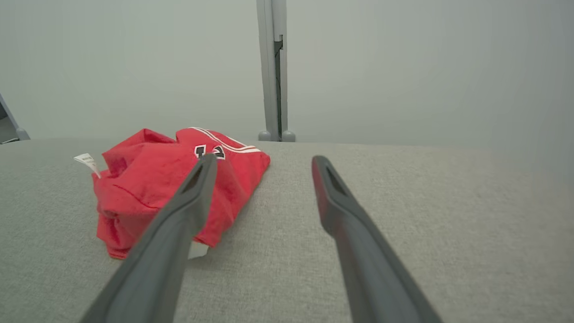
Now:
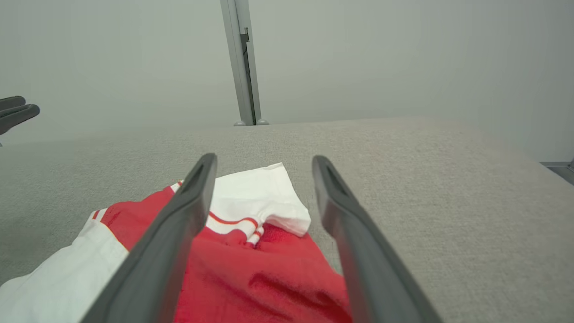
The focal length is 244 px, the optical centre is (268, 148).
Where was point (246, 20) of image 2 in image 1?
[281, 26]
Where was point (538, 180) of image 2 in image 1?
out of view
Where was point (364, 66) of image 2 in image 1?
[405, 84]
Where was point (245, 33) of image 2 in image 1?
[279, 40]
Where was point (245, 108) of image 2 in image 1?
[272, 117]
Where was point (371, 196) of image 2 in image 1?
[429, 255]
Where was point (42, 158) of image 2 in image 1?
[61, 159]
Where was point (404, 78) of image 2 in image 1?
[448, 100]
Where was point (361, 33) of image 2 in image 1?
[405, 48]
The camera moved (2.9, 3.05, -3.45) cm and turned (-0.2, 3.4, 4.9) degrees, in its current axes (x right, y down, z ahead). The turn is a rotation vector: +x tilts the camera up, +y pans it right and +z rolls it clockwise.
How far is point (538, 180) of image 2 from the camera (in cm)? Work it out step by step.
In image 1: out of view, so can't triangulate
Estimated depth ≈ 25.2 cm
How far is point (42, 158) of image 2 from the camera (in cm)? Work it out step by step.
In image 1: (61, 159)
Lens distortion: too large to triangulate
Estimated depth ≈ 40.5 cm
